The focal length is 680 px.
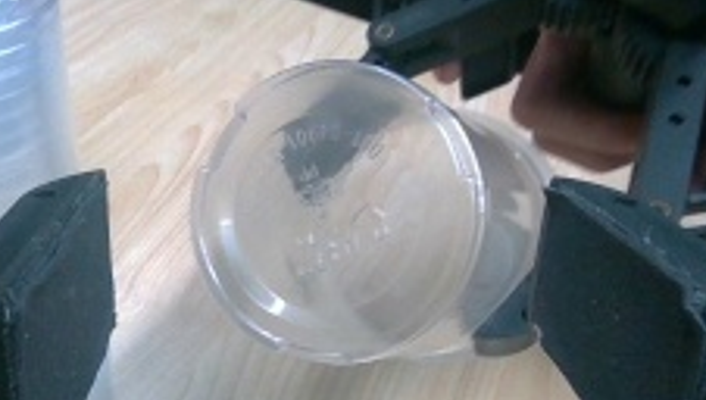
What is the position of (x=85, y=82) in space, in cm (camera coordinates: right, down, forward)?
(-17.7, -7.8, 42.7)

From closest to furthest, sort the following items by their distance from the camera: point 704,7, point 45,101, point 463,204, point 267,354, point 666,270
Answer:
point 666,270 < point 463,204 < point 45,101 < point 704,7 < point 267,354

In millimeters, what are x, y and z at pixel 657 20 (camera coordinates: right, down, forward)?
(72, -43, 173)

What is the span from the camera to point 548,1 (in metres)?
0.185

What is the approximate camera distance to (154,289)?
30.7 centimetres

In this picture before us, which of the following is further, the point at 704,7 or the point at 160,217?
the point at 160,217

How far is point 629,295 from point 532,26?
0.121 m

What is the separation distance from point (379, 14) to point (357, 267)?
0.106 meters

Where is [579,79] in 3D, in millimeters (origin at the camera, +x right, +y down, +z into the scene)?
(67, -36, 215)

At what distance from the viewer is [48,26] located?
13.6cm

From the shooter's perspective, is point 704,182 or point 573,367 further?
point 704,182

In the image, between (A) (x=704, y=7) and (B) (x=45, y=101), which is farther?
(A) (x=704, y=7)

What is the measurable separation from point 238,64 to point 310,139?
0.393m

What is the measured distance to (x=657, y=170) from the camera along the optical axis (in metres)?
0.158

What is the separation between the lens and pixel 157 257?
0.323 m

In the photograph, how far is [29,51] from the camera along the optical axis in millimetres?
132

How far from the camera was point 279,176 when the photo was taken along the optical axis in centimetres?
11.4

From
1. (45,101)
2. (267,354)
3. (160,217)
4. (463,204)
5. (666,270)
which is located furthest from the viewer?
(160,217)

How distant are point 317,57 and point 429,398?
0.303 metres

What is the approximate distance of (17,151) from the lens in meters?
0.140

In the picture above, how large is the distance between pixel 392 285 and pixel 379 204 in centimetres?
1.3

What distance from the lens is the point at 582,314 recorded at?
9.5 cm

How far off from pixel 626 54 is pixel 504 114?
0.326m
